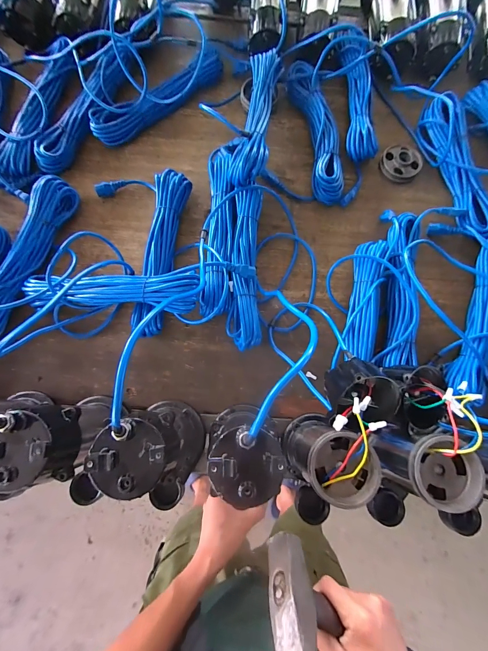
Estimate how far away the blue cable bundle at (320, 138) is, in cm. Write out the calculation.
Edges: (300, 61), (335, 205)
Actual span ≈ 33.5 cm
Span in the image = √((335 − 300)² + (205 − 61)²) = 148 px
Focal length ≈ 300 px
Distance = focal length × actual span / span in the image = 300 × 33.5 / 148 = 67.9 cm
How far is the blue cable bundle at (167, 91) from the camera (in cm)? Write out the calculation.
Edges: (93, 135), (222, 66)
Actual span ≈ 34.0 cm
Span in the image = √((222 − 93)² + (135 − 66)²) = 146 px
Distance = focal length × actual span / span in the image = 300 × 34.0 / 146 = 69.9 cm
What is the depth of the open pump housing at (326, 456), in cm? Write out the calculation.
Edges: (289, 424), (374, 496)
Actual span ≈ 16.7 cm
Span in the image = √((374 − 289)² + (496 − 424)²) = 111 px
Distance = focal length × actual span / span in the image = 300 × 16.7 / 111 = 45.1 cm
